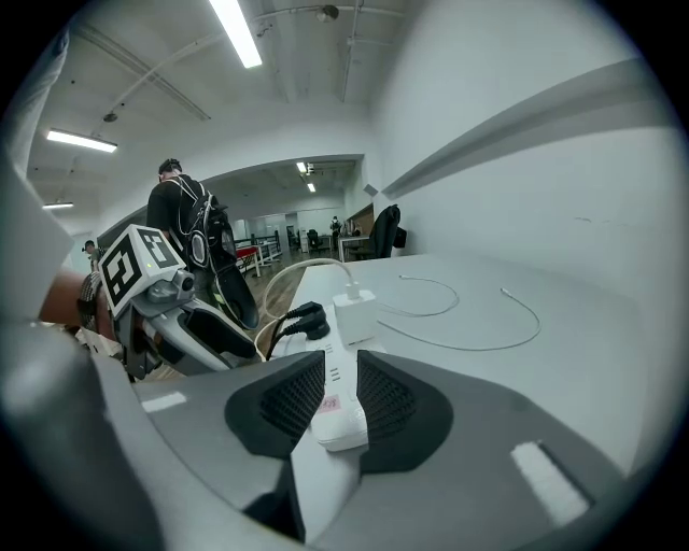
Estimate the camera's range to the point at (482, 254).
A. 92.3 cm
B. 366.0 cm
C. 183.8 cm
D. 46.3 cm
A.
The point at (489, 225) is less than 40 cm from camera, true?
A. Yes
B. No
B.
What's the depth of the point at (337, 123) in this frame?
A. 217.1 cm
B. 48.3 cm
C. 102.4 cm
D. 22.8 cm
A.
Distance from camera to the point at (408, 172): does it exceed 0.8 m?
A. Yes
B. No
A.
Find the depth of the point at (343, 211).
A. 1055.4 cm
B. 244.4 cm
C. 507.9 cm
C.
